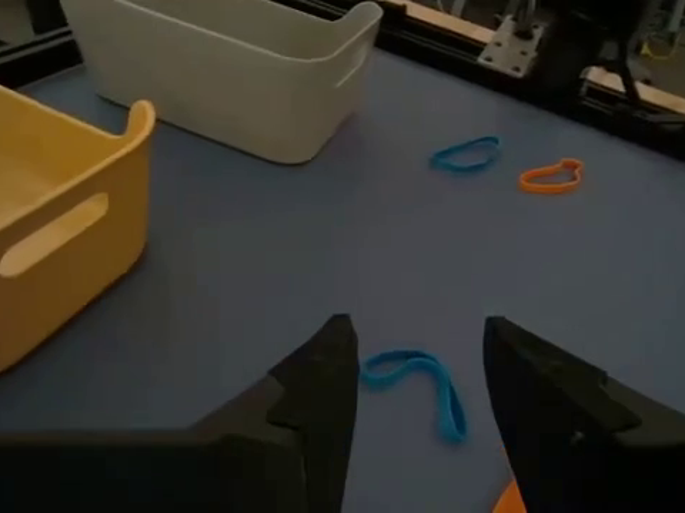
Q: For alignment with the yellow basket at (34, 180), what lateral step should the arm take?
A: Left: 20.9 centimeters.
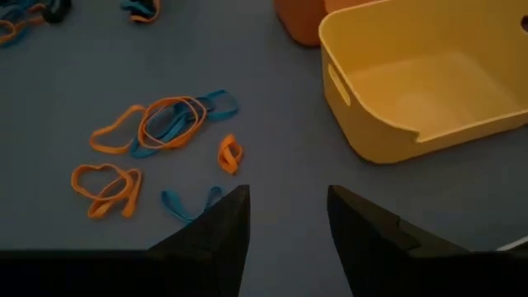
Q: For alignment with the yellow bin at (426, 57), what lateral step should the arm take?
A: Right: 17.6 centimeters.
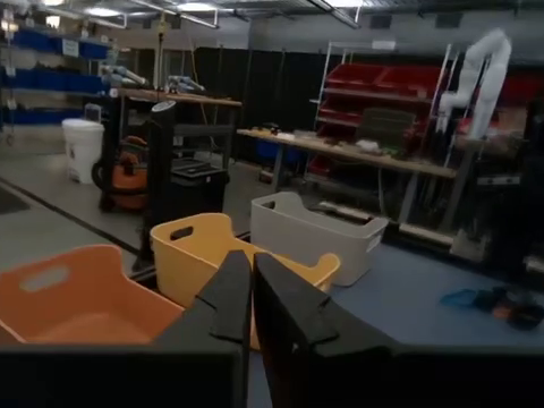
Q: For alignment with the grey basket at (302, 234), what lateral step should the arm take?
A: Right: 10.9 centimeters.
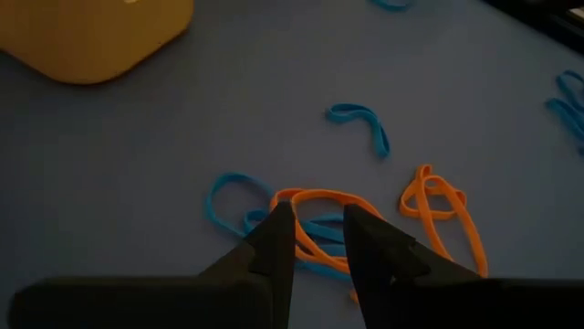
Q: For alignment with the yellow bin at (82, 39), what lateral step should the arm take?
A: Left: 12.2 centimeters.
